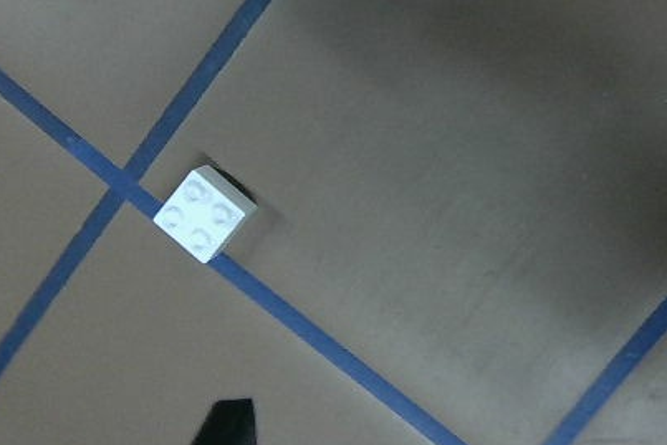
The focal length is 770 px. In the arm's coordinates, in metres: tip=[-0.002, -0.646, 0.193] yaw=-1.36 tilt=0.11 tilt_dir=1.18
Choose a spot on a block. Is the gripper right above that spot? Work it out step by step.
Block: at (207, 209)
Where the gripper would land: (503, 233)
Offset right in the image ≈ -0.134 m
Offset up in the image ≈ 0.014 m
Image right, in the arm's axes = (cos(yaw), sin(yaw)) = (cos(-1.36), sin(-1.36)) = (0.209, -0.978)
Image up, in the arm's axes = (-sin(yaw), cos(yaw)) = (0.978, 0.209)
Move = offset right × image right + offset up × image up = -0.134 × (0.209, -0.978) + 0.014 × (0.978, 0.209) = (-0.014, 0.134) m
Goal = tip + move = (-0.002, -0.646) + (-0.014, 0.134) = (-0.016, -0.512) m
Distance to move = √((-0.014)² + 0.134²) = 0.135 m
Lined up (within 0.02 m)? 0.135 ≥ 0.02, so no
